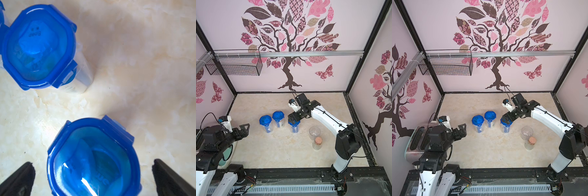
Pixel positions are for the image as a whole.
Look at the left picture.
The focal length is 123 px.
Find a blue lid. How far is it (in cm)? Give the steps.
Position in the image: (93, 186)
Opposite edges: (47, 169), (138, 161)
Size in pixels = √((138 − 47)² + (169 − 161)²) = 91 px
Real size ≈ 8.7 cm
Distance from the camera = focal length × real size / size in pixels = 123 × 8.7 / 91 = 11.8 cm
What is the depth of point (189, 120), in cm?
22.9
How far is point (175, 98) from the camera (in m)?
0.235
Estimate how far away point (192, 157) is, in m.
0.224
